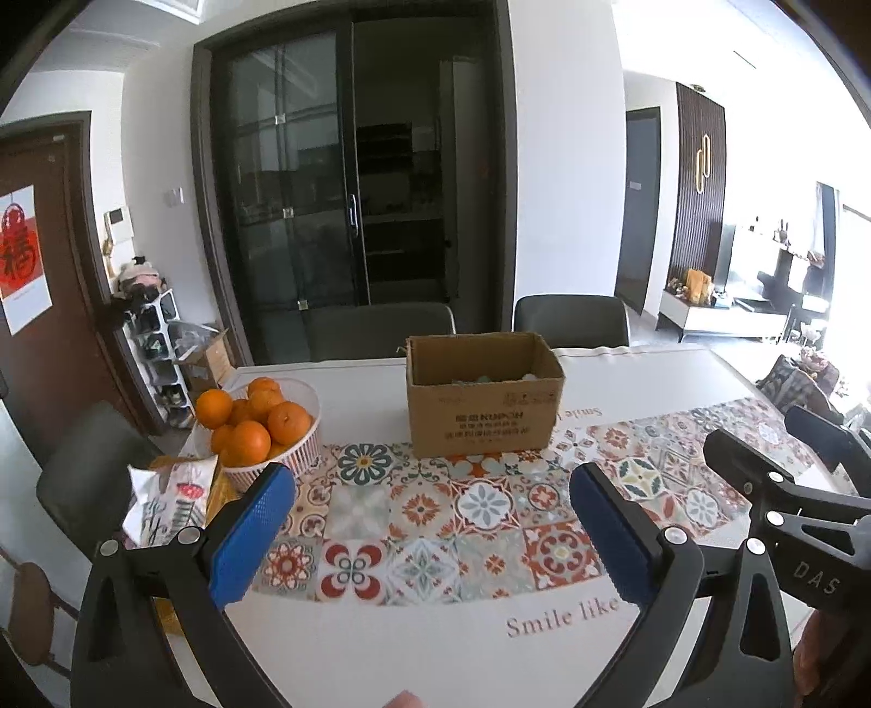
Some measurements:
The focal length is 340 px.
Which side should I shove the white ribbed plastic basket at 296,454 from, left or right, so it slides out of the frame across the closer side edge?
1. left 2. right
2.
In a top-bottom mirrored copy of this photo, which side shows the white ribbed plastic basket at 296,454, right or left?
1. left 2. right
1.
